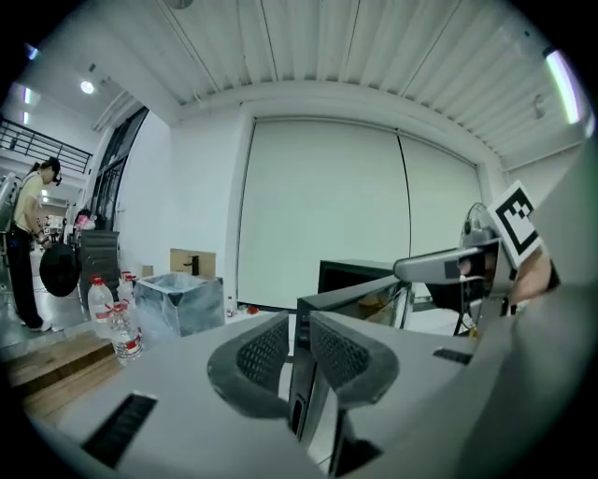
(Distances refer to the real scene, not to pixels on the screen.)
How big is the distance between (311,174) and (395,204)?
93.7 centimetres

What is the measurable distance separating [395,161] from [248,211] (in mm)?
1742

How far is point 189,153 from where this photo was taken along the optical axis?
1.239 meters

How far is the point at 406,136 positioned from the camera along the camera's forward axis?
4.228ft

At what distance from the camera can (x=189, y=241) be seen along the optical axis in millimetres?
1191

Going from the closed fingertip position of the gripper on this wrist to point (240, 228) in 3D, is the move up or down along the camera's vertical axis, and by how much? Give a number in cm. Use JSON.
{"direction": "up", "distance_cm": 17.9}

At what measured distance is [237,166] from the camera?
4.116 feet

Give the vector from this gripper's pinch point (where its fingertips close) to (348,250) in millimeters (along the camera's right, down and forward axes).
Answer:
(471, 36, 1201)

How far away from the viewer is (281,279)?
1349 millimetres

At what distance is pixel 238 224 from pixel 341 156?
1.293 meters

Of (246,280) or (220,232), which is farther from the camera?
(246,280)

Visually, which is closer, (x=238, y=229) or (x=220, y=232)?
(x=220, y=232)

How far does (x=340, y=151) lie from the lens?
1.346 m

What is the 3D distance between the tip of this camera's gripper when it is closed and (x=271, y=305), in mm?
1406

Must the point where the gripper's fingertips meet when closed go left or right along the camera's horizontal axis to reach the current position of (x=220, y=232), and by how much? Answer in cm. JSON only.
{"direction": "left", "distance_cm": 70.6}

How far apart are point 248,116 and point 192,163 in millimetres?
827

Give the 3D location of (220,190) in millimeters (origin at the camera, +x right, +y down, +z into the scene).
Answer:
(-722, -474, 1187)

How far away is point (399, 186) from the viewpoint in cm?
129.2

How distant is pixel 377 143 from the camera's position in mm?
1321

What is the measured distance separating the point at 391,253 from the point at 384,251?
0.295 ft

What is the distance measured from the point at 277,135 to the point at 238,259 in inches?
57.49

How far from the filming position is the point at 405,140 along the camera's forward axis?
1.301m

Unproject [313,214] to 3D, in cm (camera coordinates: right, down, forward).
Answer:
(14.8, -25.4, 134.5)

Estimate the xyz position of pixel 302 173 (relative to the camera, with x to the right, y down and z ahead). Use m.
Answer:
(0.042, -0.691, 1.364)

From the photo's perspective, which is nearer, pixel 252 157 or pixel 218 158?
pixel 218 158
